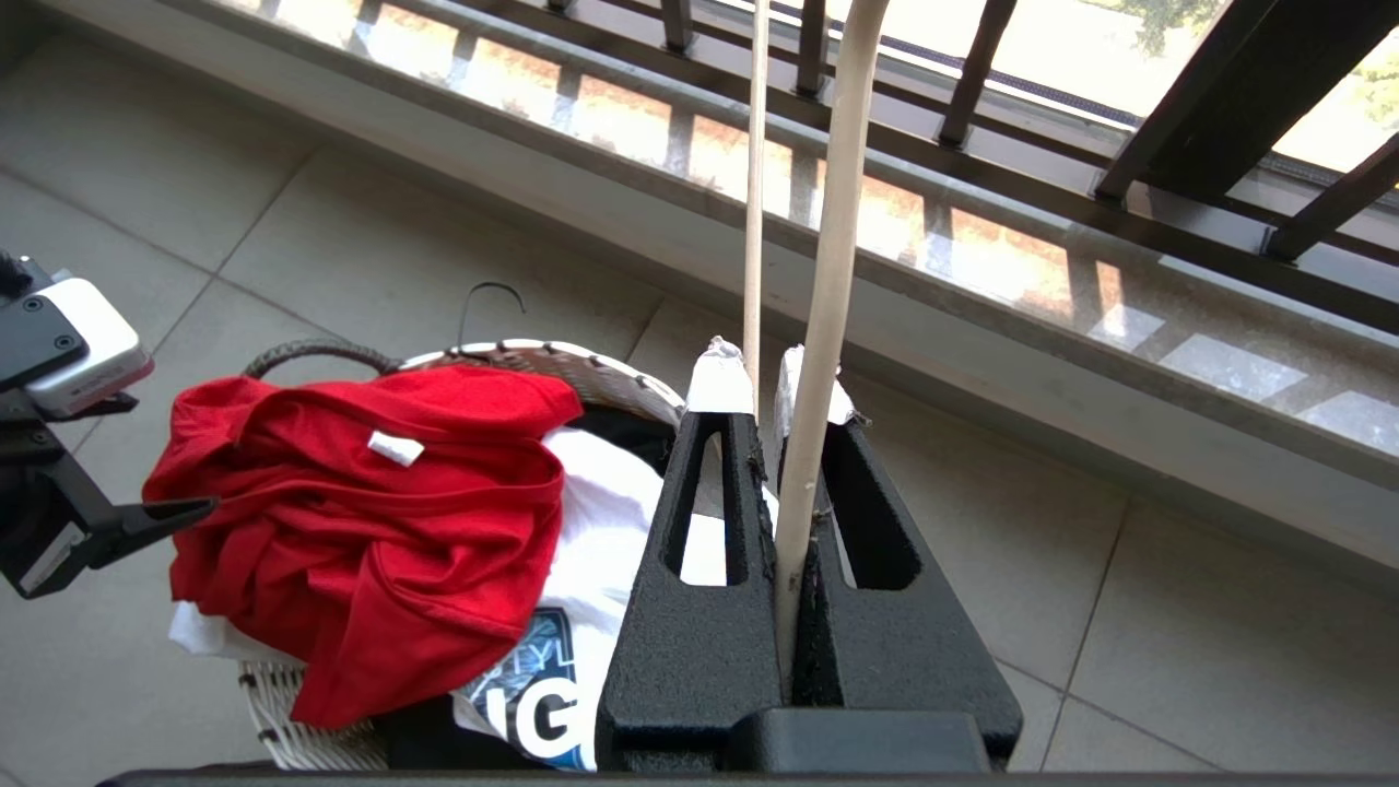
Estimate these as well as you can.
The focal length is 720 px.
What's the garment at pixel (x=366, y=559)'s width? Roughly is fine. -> 23 cm.
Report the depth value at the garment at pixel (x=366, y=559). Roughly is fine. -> 43 cm.
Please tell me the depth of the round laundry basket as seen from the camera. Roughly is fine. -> 47 cm.
